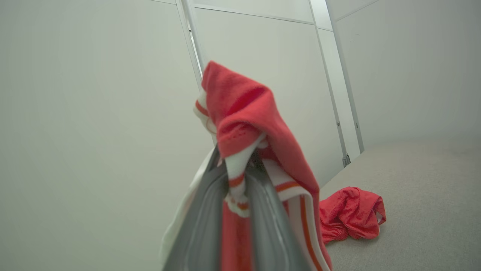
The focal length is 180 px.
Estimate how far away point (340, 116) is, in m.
1.317
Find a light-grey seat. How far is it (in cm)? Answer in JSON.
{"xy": [420, 188], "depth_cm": 55.2}
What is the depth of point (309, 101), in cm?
114.3
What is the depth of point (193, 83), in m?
0.723
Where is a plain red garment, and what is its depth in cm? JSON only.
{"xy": [349, 215], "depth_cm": 43.6}
